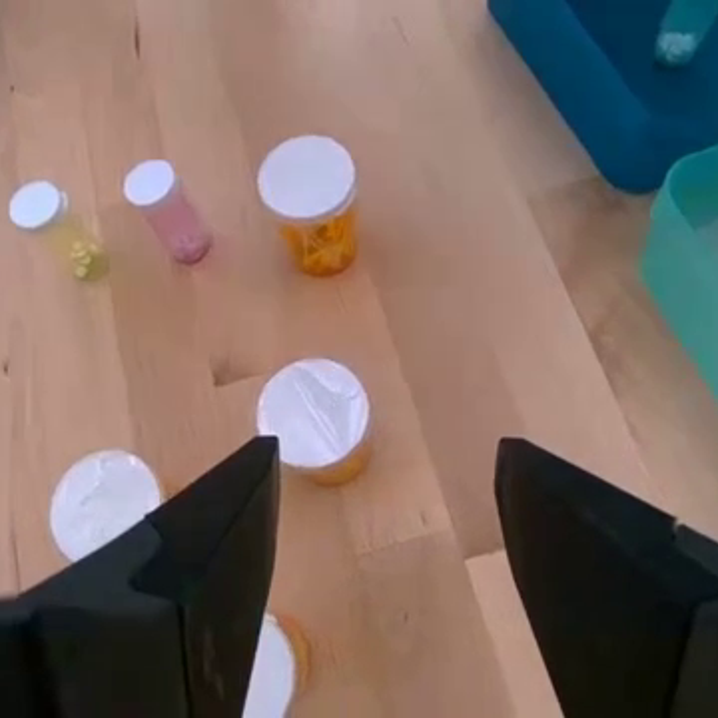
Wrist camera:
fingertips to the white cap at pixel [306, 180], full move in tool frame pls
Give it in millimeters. left by 24, up by 28, forward by 212
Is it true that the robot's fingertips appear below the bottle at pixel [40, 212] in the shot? yes
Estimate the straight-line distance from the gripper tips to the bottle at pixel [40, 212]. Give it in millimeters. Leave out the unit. 272
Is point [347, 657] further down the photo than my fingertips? yes
